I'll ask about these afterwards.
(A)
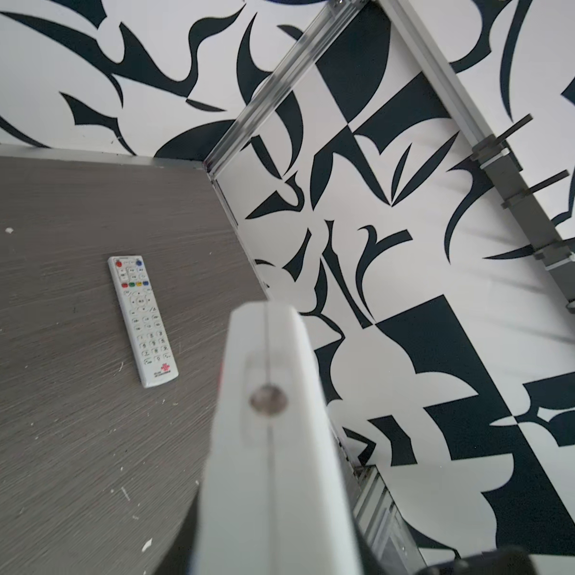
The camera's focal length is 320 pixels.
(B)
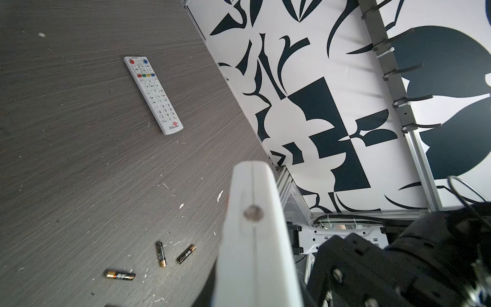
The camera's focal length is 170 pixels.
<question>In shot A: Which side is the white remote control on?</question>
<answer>left</answer>
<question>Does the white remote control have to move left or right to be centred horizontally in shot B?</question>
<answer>right</answer>
